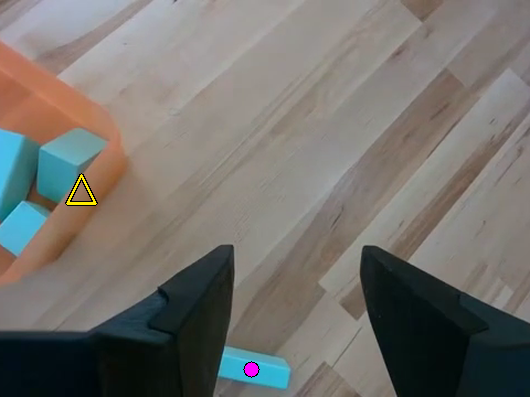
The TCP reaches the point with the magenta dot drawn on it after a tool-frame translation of 0.024 meters left, 0.135 meters down and 0.092 meters forward.
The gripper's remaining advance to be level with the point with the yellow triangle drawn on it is 0.117 meters.
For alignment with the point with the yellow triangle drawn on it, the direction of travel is left.
